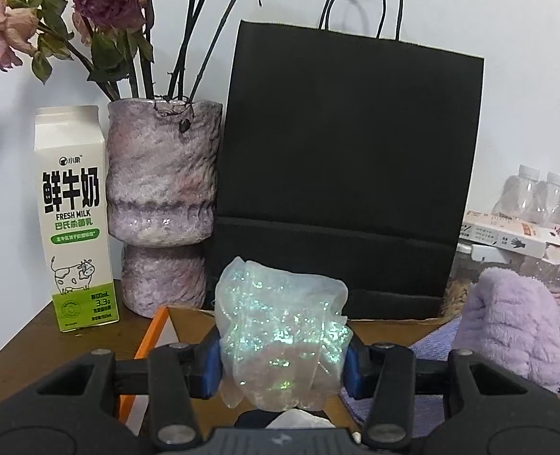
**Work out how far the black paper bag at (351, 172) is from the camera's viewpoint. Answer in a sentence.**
The black paper bag at (351, 172) appears at a camera distance of 338 millimeters.

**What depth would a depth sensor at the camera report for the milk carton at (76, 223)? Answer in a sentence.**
The range from the camera to the milk carton at (76, 223) is 310 millimeters.

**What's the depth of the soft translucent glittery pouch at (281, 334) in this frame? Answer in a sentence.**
The soft translucent glittery pouch at (281, 334) has a depth from the camera of 121 millimeters.

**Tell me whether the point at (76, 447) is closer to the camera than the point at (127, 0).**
yes

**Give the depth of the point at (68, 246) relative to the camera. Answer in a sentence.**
Looking through the camera, the point at (68, 246) is about 310 millimeters away.

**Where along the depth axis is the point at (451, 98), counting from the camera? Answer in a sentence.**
The distance from the camera to the point at (451, 98) is 305 millimeters.

